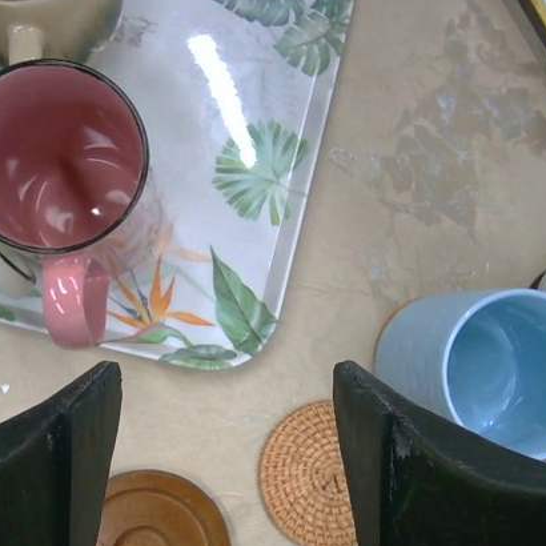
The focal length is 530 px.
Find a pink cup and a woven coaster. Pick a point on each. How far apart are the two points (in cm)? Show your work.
Pink cup: at (49, 148), depth ≈ 30.7 cm
Woven coaster: at (300, 472), depth ≈ 34.4 cm
Difference across the image ≈ 25.3 cm
Depth difference = 34.4 − 30.7 = 3.7 cm
Straight-line distance = √(difference across the image² + depth difference²) = √(25.3² + 3.7²) = 25.6 cm
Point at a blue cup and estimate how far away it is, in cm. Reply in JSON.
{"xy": [505, 362], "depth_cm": 35.0}
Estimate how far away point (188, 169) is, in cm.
35.3
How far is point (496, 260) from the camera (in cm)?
37.3
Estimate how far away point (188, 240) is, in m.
0.350
